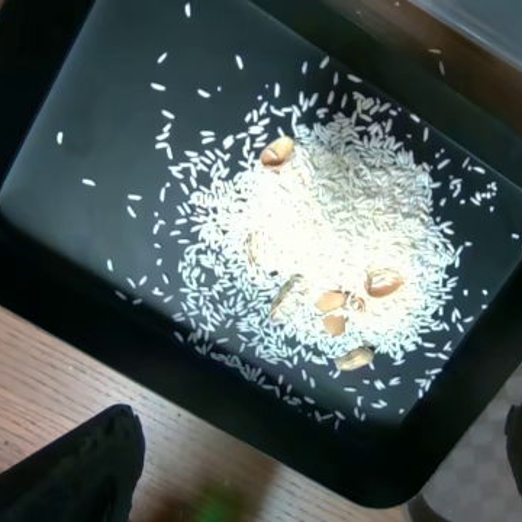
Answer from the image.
> In the photo, does the shallow black rectangular tray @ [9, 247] appear to the left of the hand? Write 1 for yes and 0 for no.
1
> How far must the end effector move forward until its tips are level with the shallow black rectangular tray? (in cm)
15.0 centimeters
